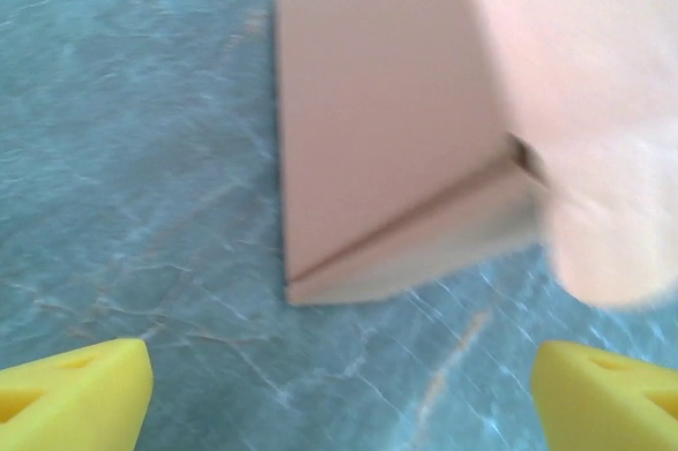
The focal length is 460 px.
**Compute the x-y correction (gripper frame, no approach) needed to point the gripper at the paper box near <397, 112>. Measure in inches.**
0.5 inches to the right; 1.6 inches up

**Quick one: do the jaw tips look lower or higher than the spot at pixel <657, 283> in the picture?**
lower

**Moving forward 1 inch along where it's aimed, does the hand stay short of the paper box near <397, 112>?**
yes

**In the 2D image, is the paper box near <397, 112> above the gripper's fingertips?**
yes

